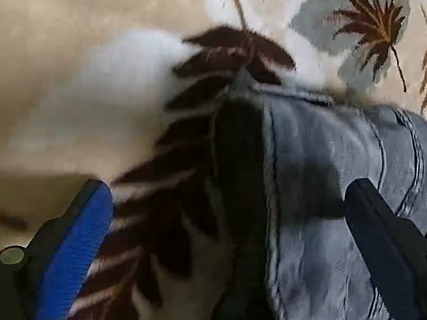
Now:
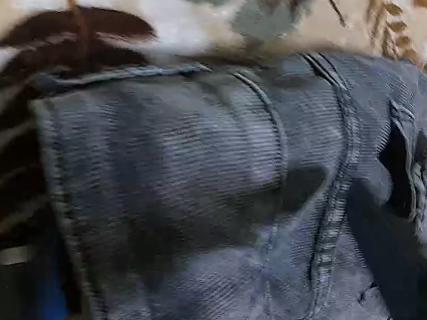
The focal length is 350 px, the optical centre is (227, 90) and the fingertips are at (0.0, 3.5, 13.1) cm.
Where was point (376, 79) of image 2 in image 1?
out of view
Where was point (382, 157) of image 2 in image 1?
out of view
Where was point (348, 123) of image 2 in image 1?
[418, 162]
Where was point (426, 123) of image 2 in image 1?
out of view
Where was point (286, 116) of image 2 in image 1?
[388, 147]
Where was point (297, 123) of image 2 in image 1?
[393, 153]
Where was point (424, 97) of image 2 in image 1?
out of view
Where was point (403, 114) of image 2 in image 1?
out of view
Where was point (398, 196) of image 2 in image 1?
out of view
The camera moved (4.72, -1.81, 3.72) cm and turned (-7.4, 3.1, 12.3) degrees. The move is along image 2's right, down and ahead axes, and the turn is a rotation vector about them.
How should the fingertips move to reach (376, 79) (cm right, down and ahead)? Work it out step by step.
Match in image 1: out of view, so can't triangulate
Depth ≈ 16.2 cm
Right of the camera ≈ 7.4 cm
Down from the camera ≈ -0.5 cm
Offset = (right, down, depth) − fingertips = (7.4, -0.5, 16.2) − (0.0, 3.5, 13.1) = (7.4, -4.0, 3.1) cm
Would closing now pinch that exact spot? no
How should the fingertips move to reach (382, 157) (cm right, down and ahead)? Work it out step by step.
Match in image 1: out of view, so can't triangulate
Depth ≈ 16.0 cm
Right of the camera ≈ 7.7 cm
Down from the camera ≈ 3.4 cm
Offset = (right, down, depth) − fingertips = (7.7, 3.4, 16.0) − (0.0, 3.5, 13.1) = (7.7, -0.1, 2.9) cm
Would closing now pinch that exact spot? no
